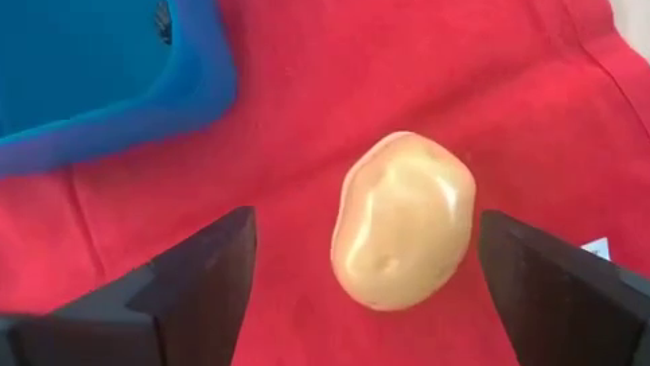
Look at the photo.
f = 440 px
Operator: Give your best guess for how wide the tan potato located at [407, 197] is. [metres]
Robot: 0.042
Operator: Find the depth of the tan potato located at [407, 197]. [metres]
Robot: 0.135
